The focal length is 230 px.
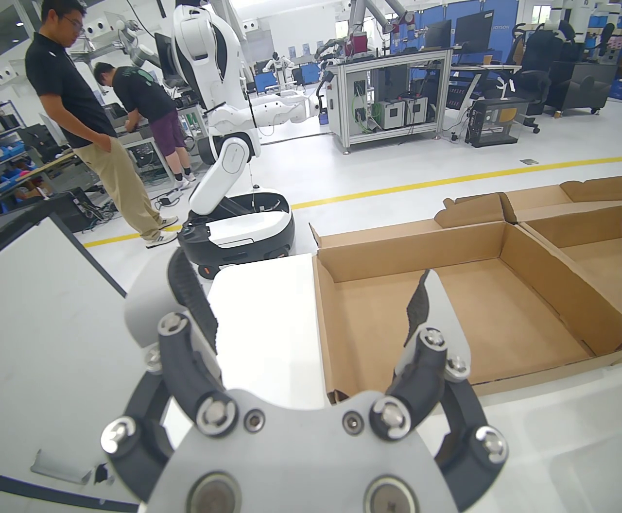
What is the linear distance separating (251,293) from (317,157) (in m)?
2.985

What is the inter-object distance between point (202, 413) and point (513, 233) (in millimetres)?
465

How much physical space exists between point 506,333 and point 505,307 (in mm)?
46

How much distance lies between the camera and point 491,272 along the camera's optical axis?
363mm

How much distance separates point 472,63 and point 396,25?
1135 millimetres

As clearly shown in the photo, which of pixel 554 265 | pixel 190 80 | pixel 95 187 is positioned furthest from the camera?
pixel 95 187

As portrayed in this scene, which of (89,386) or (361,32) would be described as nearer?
(89,386)

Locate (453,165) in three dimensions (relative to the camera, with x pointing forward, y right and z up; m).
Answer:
(2.239, 1.488, 0.927)

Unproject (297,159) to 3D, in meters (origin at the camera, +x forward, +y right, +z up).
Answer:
(3.130, -0.073, 1.354)

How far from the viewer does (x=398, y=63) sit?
2.442 m

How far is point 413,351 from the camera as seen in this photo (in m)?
0.078

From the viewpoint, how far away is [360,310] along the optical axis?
35.7 centimetres

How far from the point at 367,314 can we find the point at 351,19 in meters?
3.839

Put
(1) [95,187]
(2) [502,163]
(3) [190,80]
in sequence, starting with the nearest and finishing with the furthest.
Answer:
(3) [190,80]
(2) [502,163]
(1) [95,187]

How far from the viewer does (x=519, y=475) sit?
0.603ft

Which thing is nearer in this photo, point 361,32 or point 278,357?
point 278,357

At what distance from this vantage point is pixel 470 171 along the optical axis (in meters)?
2.093

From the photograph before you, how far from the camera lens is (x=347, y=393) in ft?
0.770

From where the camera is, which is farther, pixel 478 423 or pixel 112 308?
pixel 112 308

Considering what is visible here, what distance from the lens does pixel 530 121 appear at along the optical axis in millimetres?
2623

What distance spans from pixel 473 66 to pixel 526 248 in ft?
9.948

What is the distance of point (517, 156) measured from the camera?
2170mm

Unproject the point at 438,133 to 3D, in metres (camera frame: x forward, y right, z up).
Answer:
(2.859, 1.716, 1.588)
